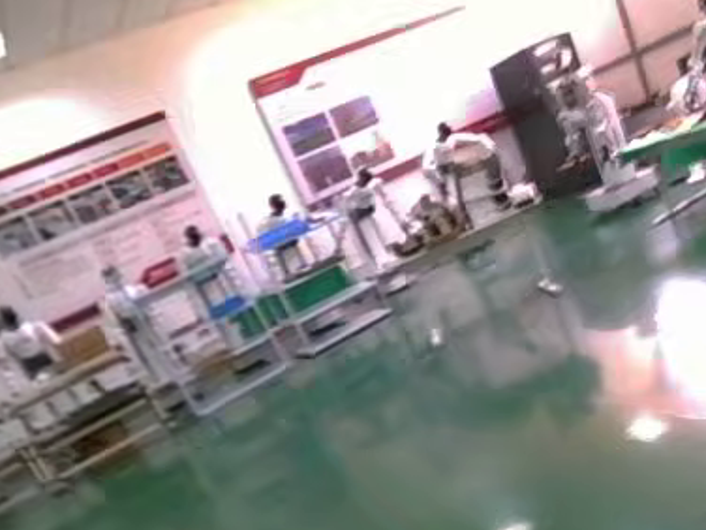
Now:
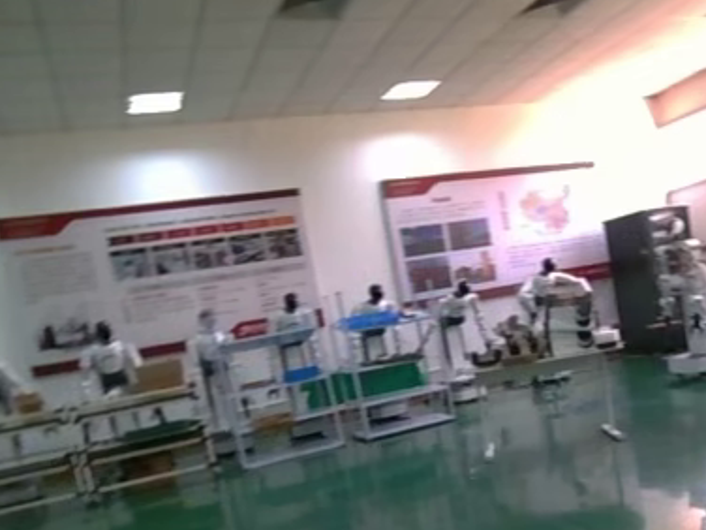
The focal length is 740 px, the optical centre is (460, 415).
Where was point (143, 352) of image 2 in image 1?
[57, 326]
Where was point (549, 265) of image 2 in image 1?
[445, 129]
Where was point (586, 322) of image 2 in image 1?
[499, 184]
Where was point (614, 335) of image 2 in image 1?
[530, 191]
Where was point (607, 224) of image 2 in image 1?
[493, 70]
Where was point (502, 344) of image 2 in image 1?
[420, 228]
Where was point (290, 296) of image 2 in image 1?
[190, 228]
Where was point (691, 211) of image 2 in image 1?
[575, 35]
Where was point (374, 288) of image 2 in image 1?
[274, 198]
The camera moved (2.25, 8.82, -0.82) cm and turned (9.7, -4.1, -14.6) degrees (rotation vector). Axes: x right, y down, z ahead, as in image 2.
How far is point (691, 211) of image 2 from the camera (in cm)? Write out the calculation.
Same point in image 1: (575, 35)
Lens distortion: small
Without the rotation = (575, 35) rotated by (-9.7, 4.1, 14.6) degrees = (693, 220)
Disparity in y = 220 − 211 = 9 px, too small to triangulate
Estimated depth ≈ 801.8 cm
